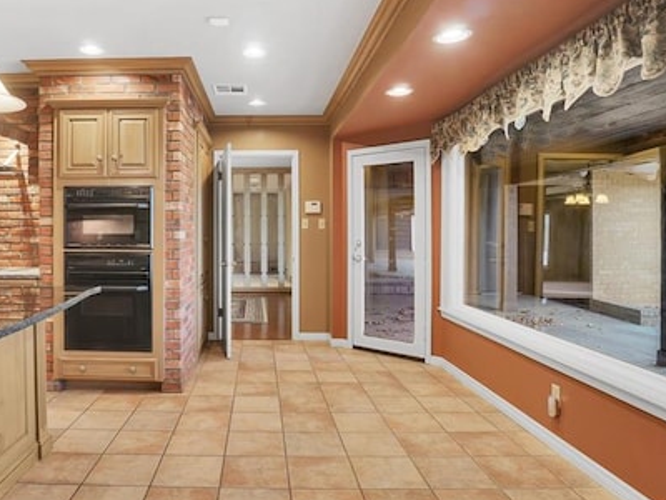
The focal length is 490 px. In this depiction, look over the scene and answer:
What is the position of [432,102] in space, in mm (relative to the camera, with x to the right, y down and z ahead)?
(717, -1113, 3935)

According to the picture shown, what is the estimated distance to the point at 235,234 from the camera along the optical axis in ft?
29.3

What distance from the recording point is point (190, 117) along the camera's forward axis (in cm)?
394

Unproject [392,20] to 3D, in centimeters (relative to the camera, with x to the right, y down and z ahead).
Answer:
(31, -127, 286)

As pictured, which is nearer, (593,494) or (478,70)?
(593,494)

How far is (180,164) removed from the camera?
3570 millimetres

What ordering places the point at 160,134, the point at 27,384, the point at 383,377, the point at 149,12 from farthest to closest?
the point at 383,377
the point at 160,134
the point at 149,12
the point at 27,384

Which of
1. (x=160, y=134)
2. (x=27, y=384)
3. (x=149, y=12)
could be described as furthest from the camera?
(x=160, y=134)

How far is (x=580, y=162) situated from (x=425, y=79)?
117 cm

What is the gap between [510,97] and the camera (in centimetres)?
321

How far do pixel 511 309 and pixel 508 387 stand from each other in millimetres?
748

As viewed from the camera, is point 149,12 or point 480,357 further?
point 480,357

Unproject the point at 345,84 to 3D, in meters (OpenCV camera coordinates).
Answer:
(0.07, -1.36, 4.17)

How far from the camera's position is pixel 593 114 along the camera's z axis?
316cm

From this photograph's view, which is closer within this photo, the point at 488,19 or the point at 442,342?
the point at 488,19

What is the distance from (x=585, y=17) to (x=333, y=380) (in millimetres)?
2883

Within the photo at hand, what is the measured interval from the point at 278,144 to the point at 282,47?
80.0 inches

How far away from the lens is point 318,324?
5476mm

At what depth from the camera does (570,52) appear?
8.48 ft

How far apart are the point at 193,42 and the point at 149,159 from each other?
87 centimetres

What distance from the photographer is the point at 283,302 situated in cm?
798

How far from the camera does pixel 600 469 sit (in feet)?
8.31

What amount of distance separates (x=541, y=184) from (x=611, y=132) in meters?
0.56
